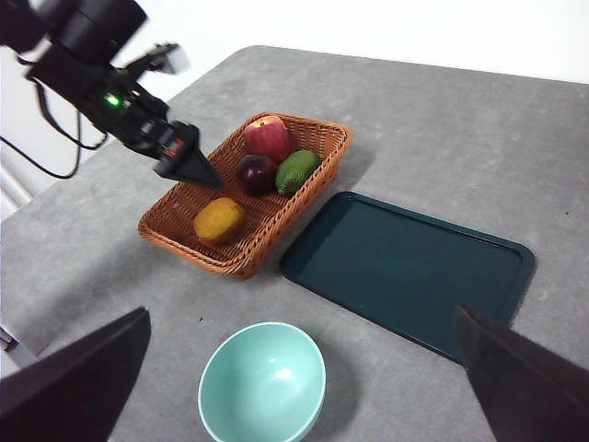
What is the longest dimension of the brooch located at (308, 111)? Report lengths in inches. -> Not in view
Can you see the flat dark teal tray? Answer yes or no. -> Yes
